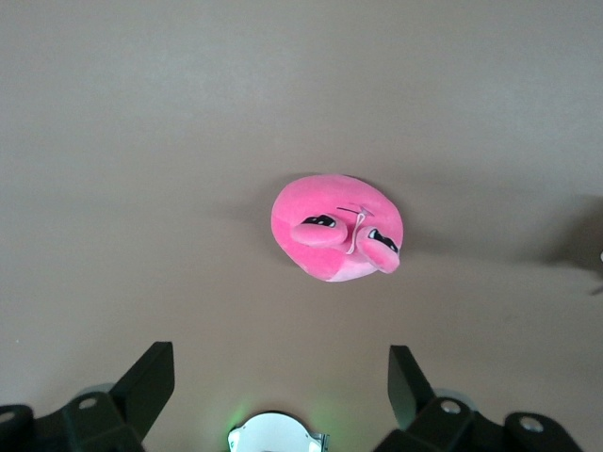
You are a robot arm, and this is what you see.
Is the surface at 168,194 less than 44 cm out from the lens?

no

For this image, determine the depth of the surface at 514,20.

47.1 cm, roughly.

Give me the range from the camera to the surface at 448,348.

It's about 61.5 cm away.

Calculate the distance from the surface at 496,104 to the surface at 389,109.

My estimate is 14.5 cm.

